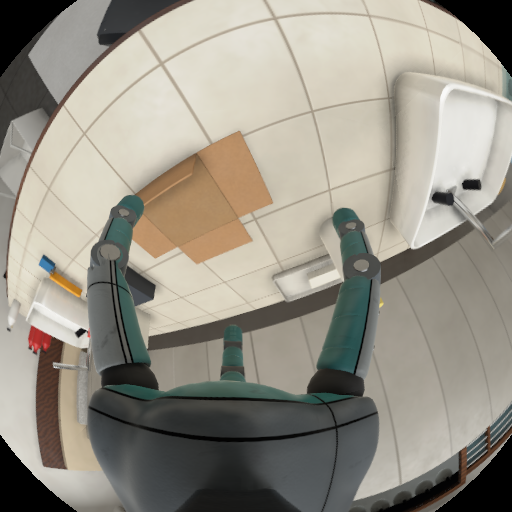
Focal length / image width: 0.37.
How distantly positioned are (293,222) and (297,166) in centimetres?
12.0

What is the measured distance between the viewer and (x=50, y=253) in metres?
0.282

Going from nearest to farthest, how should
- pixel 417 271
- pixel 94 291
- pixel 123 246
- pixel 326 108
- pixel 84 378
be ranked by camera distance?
pixel 94 291, pixel 123 246, pixel 326 108, pixel 417 271, pixel 84 378

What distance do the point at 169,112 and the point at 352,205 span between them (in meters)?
0.367

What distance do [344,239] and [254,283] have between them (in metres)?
0.431

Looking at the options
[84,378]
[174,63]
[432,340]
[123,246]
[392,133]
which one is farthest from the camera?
[84,378]

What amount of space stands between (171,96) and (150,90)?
1.24 inches

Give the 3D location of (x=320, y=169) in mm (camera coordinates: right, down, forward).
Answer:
(108, -144, 279)

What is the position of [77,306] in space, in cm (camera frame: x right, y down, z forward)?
(-61.3, 17.3, 42.2)

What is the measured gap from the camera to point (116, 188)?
0.236 metres

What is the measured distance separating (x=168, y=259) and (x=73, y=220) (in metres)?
0.237

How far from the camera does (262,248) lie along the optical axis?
408mm

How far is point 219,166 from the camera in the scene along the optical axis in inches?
9.86

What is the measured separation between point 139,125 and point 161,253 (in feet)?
0.843

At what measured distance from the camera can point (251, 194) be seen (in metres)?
0.297

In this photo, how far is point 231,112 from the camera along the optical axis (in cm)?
19.4

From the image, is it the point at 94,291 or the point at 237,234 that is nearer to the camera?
the point at 94,291

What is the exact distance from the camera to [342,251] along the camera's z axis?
3.56 inches

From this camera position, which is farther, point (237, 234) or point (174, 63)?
point (237, 234)

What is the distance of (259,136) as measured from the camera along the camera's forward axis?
22.7cm

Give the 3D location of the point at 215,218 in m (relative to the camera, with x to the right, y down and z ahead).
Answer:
(-0.072, -0.066, 0.323)

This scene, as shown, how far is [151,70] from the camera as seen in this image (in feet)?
0.402

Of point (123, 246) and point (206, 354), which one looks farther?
point (206, 354)
